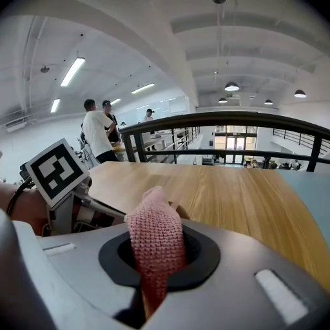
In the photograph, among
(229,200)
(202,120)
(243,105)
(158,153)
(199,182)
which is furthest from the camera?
(243,105)

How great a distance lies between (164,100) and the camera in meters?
4.822

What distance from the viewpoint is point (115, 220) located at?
12.6 centimetres

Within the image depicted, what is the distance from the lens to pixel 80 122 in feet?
14.365

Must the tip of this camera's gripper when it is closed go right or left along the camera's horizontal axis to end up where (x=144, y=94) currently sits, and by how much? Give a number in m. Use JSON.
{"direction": "left", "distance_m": 1.109}

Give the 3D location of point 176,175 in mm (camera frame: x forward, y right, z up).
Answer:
(421, 49, -46)

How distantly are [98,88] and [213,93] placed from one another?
7000 millimetres

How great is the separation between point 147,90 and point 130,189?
605.8 cm

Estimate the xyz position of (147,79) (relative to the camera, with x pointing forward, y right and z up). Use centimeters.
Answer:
(393.1, -82.0, 431.9)

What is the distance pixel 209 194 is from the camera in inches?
10.99

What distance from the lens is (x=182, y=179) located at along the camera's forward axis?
1.280 feet

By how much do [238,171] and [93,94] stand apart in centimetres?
693.6

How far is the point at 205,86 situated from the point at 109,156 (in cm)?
694.8

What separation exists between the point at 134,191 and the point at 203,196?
0.243 meters

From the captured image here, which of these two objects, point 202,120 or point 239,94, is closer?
point 202,120

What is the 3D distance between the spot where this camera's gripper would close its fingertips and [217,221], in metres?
0.173

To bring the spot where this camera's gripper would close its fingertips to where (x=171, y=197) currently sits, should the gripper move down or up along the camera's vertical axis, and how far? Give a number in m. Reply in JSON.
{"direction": "down", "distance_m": 0.046}

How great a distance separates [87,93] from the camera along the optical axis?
360.9 cm

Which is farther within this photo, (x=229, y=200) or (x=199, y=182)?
(x=199, y=182)

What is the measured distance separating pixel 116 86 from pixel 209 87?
18.405 ft

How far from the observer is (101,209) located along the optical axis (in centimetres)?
11.4

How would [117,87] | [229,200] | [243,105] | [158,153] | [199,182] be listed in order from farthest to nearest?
[243,105] > [117,87] > [158,153] > [199,182] > [229,200]

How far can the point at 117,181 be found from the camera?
1.472 ft

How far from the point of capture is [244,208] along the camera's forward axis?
0.203m

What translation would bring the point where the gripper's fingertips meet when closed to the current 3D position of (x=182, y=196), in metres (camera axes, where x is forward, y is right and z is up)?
(0.186, 0.064, -0.043)

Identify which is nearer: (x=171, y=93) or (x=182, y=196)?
(x=182, y=196)

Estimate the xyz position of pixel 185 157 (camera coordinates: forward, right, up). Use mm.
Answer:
(2554, 539, 197)
